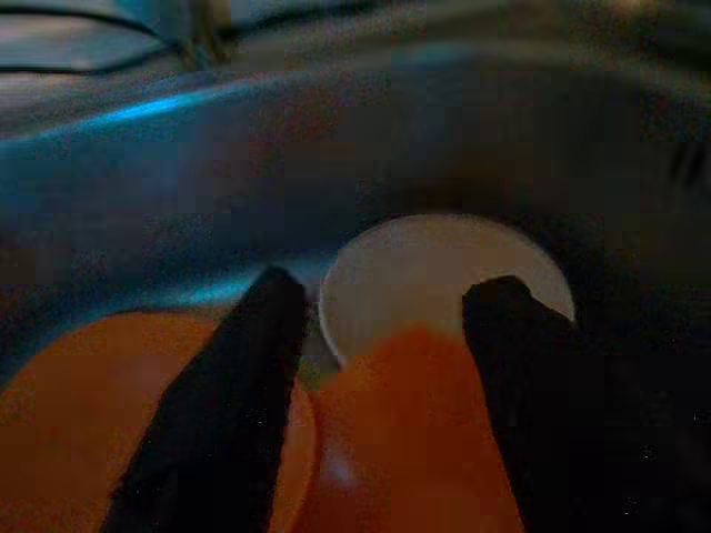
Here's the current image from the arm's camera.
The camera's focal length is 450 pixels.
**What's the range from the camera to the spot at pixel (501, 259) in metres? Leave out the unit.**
0.301

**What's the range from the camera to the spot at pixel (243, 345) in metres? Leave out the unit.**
0.072

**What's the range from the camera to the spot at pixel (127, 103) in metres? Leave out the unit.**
0.281

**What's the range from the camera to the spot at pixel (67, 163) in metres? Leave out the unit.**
0.281

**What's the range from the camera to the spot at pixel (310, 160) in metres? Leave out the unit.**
0.317

